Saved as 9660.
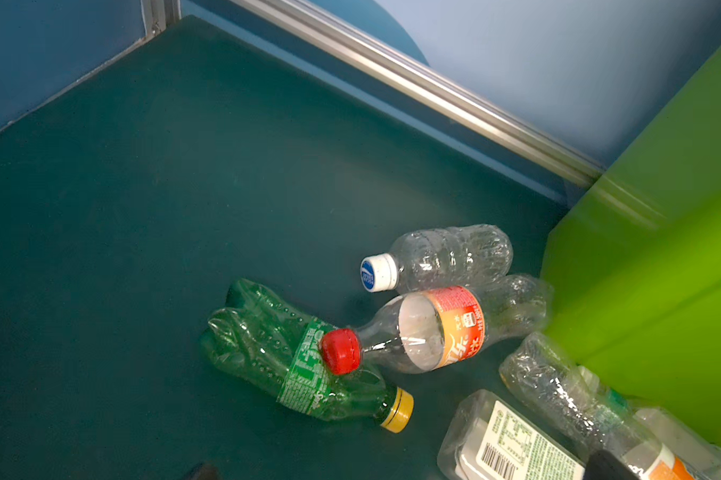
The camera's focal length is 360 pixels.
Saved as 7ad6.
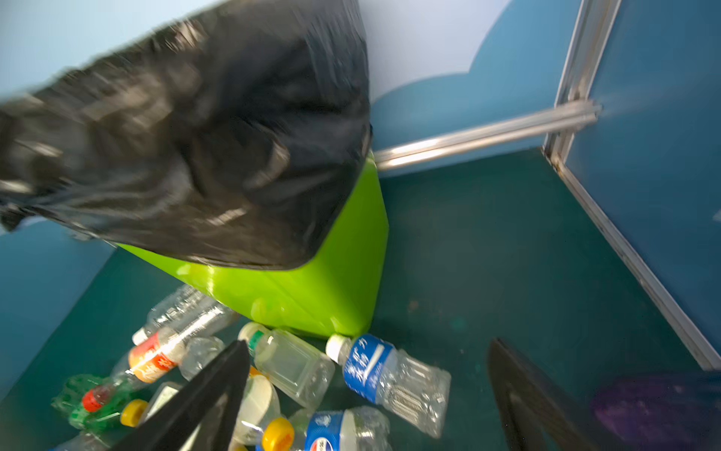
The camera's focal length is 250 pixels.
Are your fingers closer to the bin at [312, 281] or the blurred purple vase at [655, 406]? bin
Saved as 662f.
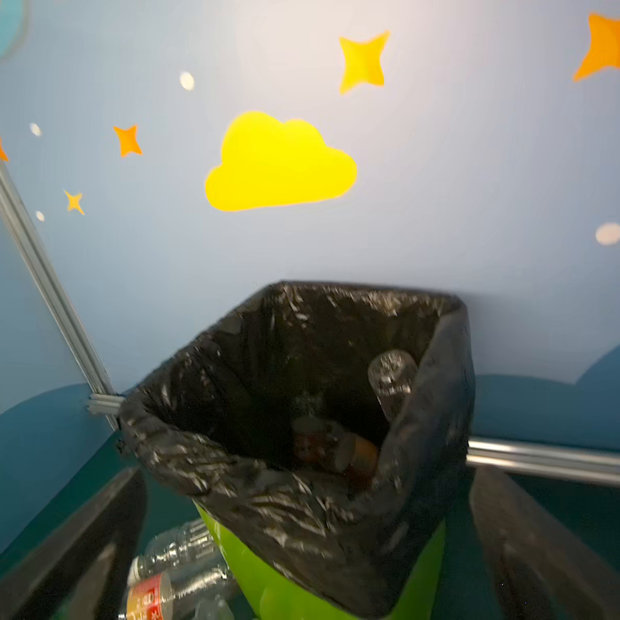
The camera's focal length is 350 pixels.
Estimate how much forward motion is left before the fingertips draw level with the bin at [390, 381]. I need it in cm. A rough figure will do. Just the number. 24
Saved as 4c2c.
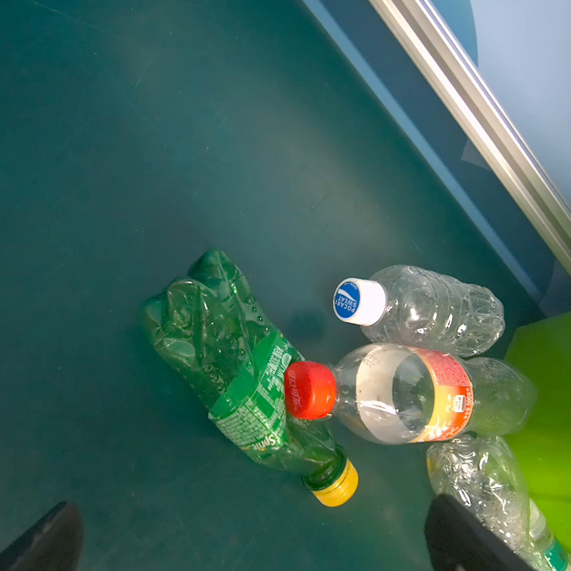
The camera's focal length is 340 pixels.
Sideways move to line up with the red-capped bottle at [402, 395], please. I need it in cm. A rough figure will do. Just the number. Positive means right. +8
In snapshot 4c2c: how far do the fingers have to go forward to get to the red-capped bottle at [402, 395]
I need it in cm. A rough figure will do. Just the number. 8
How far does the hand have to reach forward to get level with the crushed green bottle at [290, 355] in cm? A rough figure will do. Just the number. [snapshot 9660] 12
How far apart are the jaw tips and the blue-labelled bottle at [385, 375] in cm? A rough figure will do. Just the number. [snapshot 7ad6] 24
